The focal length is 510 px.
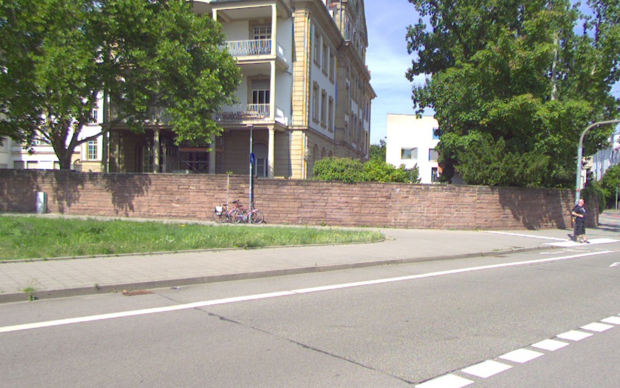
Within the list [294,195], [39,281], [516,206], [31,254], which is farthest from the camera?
[516,206]

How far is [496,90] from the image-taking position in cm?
3013

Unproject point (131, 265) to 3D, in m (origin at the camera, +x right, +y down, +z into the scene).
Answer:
(-3.64, 1.39, 10.25)

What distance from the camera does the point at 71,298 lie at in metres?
7.74

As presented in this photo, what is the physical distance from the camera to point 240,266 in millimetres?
10853

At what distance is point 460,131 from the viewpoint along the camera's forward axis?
112ft

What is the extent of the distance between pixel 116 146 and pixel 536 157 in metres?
30.9

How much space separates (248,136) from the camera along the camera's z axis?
3836 cm

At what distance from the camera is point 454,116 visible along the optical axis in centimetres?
3076

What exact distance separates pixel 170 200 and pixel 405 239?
12.8 metres

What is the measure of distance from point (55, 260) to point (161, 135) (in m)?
30.8

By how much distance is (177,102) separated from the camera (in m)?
25.6

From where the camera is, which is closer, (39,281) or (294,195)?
(39,281)

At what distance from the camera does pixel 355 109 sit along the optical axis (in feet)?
183

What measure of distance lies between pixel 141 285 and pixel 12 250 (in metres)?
4.26

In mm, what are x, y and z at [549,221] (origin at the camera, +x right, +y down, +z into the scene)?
(13852, 1571, 30060)

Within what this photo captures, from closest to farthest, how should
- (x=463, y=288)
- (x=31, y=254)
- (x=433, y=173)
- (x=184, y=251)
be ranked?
(x=463, y=288) → (x=31, y=254) → (x=184, y=251) → (x=433, y=173)

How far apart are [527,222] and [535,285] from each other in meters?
20.6

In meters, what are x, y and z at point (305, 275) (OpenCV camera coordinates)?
(-0.11, 1.65, 10.78)

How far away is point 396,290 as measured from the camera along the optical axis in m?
9.04

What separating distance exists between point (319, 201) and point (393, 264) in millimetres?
12406

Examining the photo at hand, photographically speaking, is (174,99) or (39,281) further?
(174,99)

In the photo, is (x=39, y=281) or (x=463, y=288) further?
(x=463, y=288)
